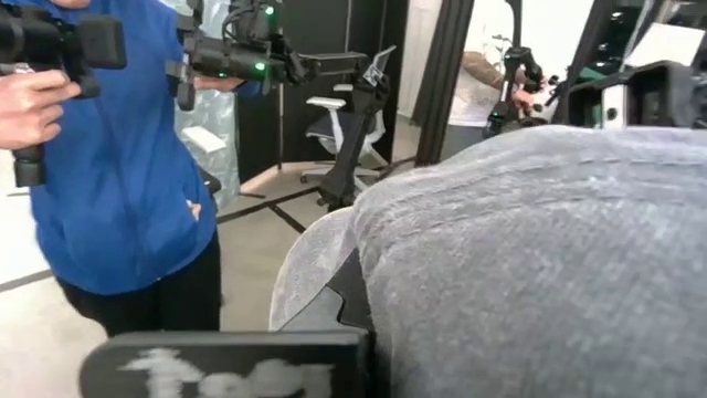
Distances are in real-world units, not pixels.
Between pixel (347, 107) and pixel (338, 320), how far is it? Tell me briefly.
Looks like 2854 mm.
At what distance from the camera does pixel (608, 98) appear? Tell me briefly.
Pixel (608, 98) sits about 196 mm away.
Based on this photo, what's the distance between pixel (608, 98) and pixel (329, 380)? Tell me briefly.
Straight line: 227 mm.
Is pixel (338, 320) further back in the scene than pixel (259, 264)? Answer yes or no.
no
how far apart pixel (259, 264) and pixel (326, 191)
Tell me briefly.
Best guess: 1346 mm.
Is pixel (326, 191) nearer the camera than pixel (347, 107), or is it the reverse? Tell me briefly.
Should be pixel (326, 191).
How far off is pixel (318, 179) from whoever took this picture? Tell me briefly.
About 3081 mm.
Give me the range from the camera to pixel (329, 380). Tell me briefly.
34 mm from the camera.
